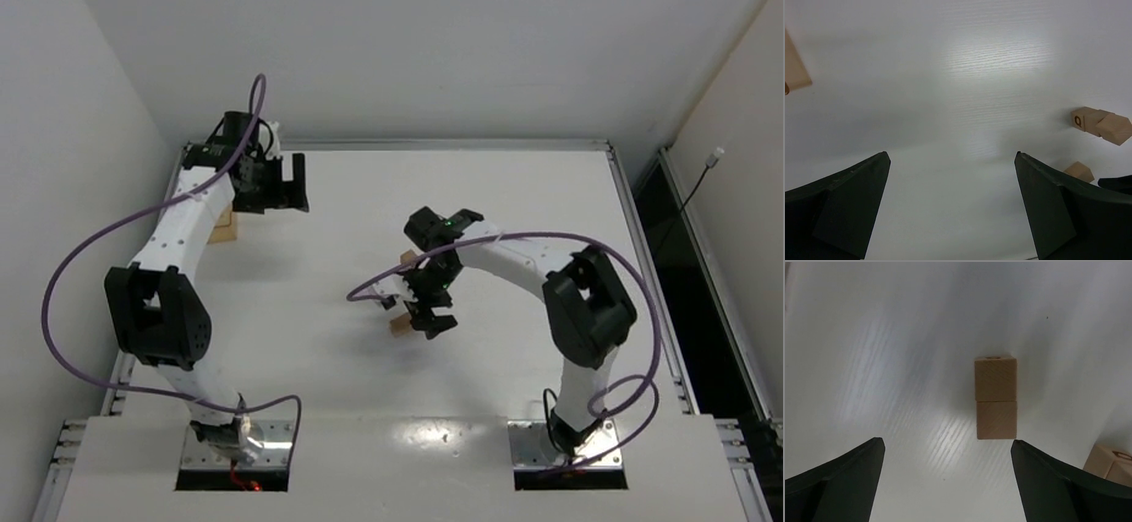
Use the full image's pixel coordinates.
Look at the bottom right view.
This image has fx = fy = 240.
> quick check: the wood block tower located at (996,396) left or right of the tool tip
Going by the photo, right.
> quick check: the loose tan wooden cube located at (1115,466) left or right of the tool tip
Going by the photo, right.
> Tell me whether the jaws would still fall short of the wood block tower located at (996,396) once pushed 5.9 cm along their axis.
no
